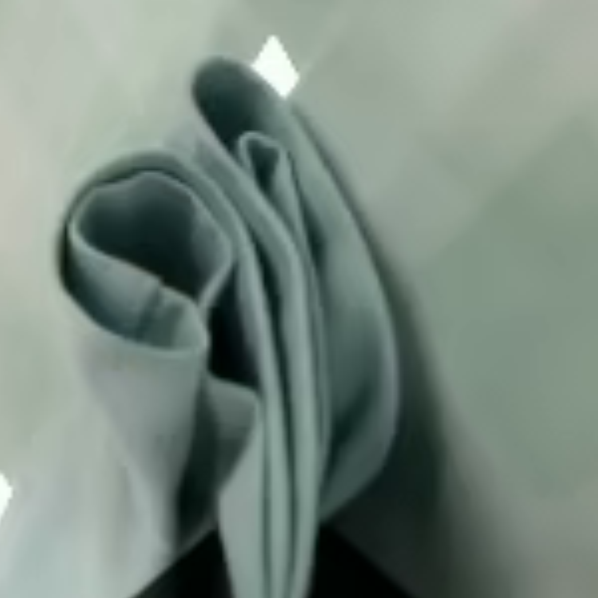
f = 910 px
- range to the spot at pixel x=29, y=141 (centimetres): 23
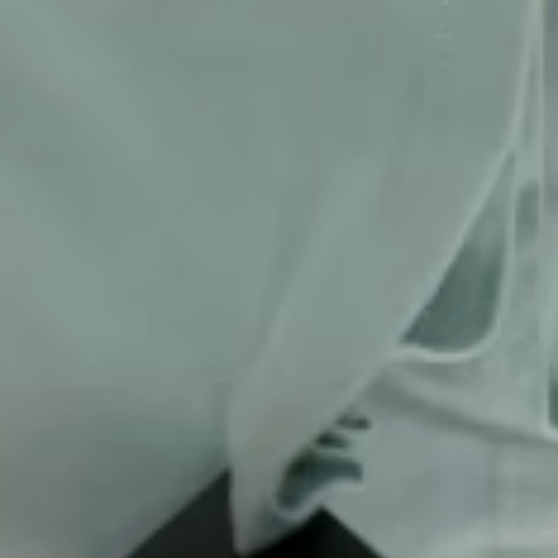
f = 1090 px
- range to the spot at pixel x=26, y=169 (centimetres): 27
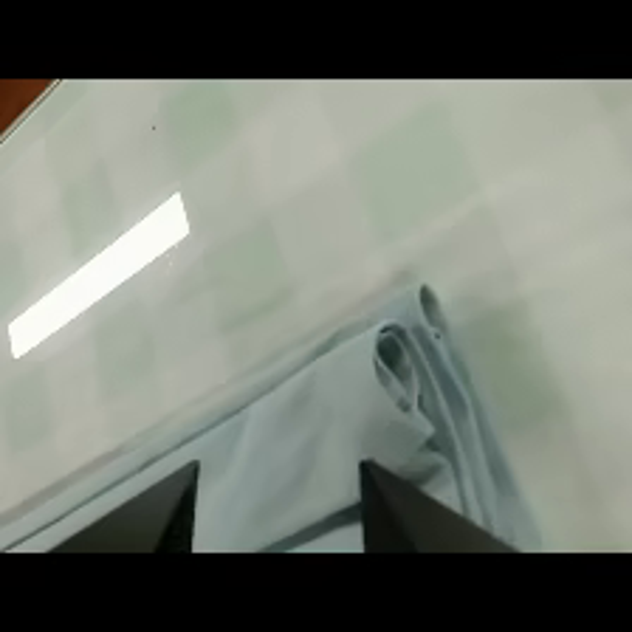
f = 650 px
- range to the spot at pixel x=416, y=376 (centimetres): 21
